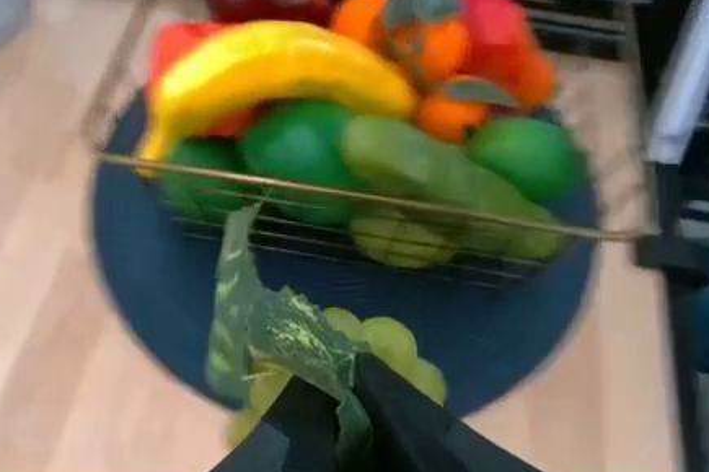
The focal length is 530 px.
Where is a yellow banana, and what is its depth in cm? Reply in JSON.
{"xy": [261, 65], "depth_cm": 24.8}
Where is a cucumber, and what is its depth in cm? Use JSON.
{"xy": [450, 163], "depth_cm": 25.7}
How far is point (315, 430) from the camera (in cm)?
7.1
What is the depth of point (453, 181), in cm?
25.7
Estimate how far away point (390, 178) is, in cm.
24.9
